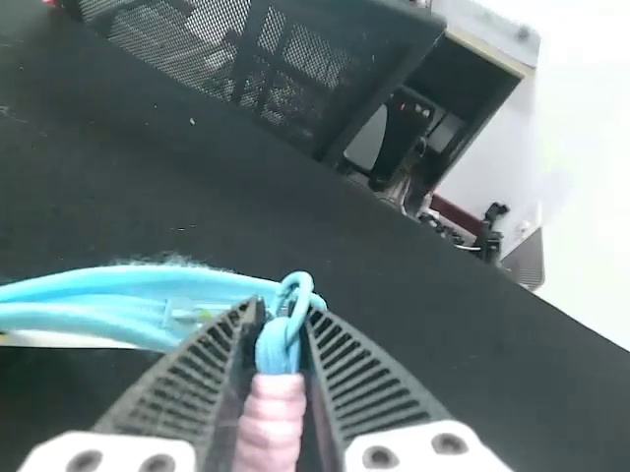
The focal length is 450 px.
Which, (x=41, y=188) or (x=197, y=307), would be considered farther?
(x=41, y=188)

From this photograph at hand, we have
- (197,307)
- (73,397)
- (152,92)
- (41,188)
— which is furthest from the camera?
(152,92)

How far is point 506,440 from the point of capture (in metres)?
0.350

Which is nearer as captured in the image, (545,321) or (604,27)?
(545,321)

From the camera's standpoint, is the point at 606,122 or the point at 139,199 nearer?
the point at 139,199

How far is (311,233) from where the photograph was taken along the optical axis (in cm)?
43.3

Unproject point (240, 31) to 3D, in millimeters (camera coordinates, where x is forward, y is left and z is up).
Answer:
(545, 84, 245)

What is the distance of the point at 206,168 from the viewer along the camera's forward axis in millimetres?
448

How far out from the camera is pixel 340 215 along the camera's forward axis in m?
0.463

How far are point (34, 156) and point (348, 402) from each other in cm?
40.2

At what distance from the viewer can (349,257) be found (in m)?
0.428

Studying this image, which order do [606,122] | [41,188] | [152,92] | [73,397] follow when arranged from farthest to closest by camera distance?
[606,122], [152,92], [41,188], [73,397]

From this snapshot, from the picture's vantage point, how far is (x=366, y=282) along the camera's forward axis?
413mm

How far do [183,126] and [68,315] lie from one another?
1.186 feet

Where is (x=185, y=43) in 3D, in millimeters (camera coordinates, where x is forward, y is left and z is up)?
(574, 159, 243)

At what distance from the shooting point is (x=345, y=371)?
98mm

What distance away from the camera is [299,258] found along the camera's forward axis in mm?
407

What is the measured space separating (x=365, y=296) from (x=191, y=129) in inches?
10.15

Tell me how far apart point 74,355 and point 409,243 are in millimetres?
320

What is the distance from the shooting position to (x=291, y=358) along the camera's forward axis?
0.119 m

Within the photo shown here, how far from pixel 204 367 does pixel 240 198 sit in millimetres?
345

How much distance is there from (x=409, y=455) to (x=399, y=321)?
0.330 m

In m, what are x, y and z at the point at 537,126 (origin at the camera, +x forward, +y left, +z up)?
(1.452, -0.741, 0.346)
